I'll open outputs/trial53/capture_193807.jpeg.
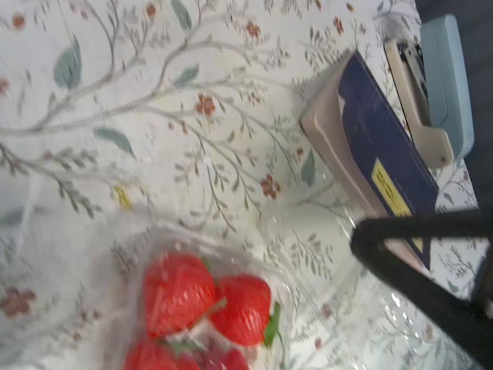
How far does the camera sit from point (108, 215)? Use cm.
approx. 18.6 cm
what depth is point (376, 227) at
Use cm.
approx. 16.3 cm
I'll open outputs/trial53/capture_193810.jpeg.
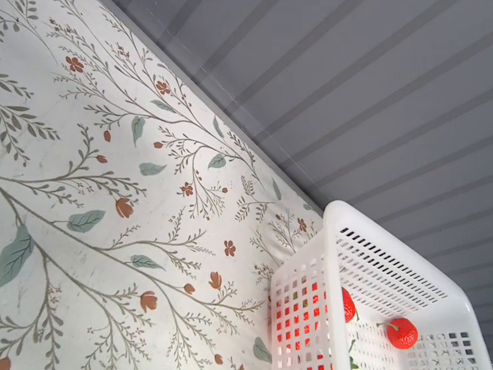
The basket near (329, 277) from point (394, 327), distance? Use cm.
approx. 28.0 cm
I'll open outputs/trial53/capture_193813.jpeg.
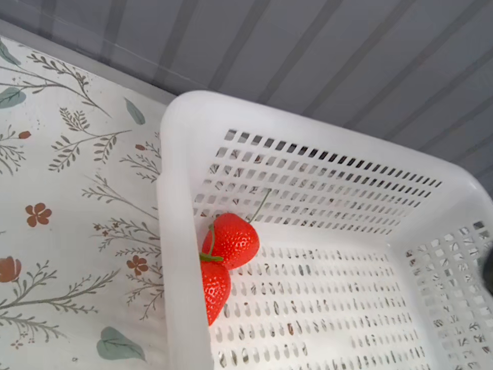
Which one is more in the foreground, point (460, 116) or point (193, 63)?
point (193, 63)
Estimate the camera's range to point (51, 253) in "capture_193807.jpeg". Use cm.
approx. 16.4 cm
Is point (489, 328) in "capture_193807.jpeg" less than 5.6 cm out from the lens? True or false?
false
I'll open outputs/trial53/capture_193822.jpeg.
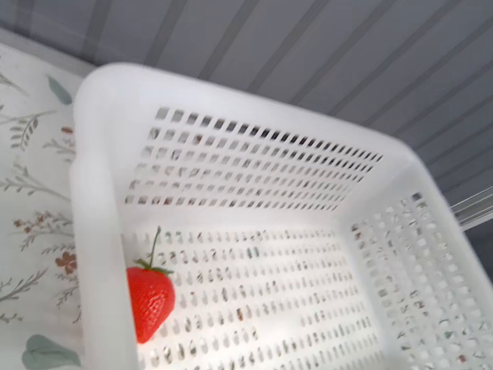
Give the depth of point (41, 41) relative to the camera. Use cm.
approx. 31.4 cm
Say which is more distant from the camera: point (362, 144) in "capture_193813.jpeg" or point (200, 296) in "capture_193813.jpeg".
point (362, 144) in "capture_193813.jpeg"
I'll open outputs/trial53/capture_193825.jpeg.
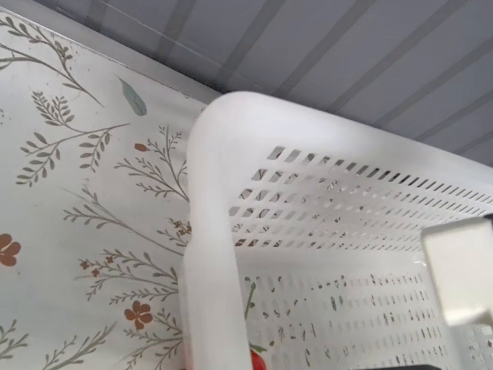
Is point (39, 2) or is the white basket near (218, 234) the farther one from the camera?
point (39, 2)
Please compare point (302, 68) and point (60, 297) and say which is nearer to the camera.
point (60, 297)
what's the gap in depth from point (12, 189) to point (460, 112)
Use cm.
approx. 19.6 cm
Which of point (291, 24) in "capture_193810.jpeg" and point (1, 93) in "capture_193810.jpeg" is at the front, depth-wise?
point (1, 93) in "capture_193810.jpeg"
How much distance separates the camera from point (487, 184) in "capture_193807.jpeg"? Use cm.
approx. 55.8 cm
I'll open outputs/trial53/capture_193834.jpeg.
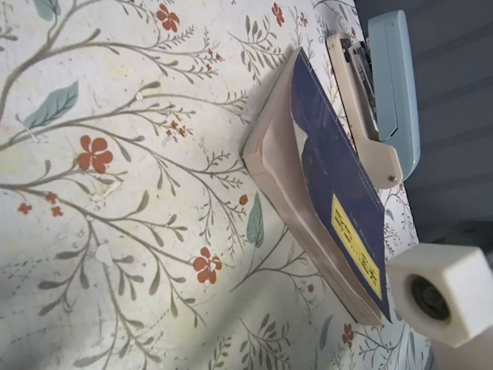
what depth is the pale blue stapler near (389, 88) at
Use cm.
approx. 33.5 cm
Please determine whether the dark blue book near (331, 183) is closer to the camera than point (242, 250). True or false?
false
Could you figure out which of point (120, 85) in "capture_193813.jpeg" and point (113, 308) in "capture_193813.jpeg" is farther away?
point (120, 85) in "capture_193813.jpeg"
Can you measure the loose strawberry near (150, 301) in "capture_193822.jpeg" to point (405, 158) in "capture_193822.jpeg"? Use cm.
approx. 27.7 cm
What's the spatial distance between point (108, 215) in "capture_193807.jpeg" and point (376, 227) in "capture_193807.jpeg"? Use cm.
approx. 14.0 cm
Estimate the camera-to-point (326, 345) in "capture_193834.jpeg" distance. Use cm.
approx. 24.9 cm
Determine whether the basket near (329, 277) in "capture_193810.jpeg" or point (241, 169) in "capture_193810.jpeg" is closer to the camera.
the basket near (329, 277) in "capture_193810.jpeg"
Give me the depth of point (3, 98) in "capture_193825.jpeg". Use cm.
approx. 18.7 cm
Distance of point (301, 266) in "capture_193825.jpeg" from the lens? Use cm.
approx. 25.9 cm
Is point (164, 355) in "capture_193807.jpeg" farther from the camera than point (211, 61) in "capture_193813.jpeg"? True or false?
false
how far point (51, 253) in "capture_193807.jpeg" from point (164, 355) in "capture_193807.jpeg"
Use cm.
approx. 7.5 cm
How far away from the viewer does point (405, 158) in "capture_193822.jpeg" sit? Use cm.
approx. 35.1 cm
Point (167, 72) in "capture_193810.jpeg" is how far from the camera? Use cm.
approx. 38.2 cm
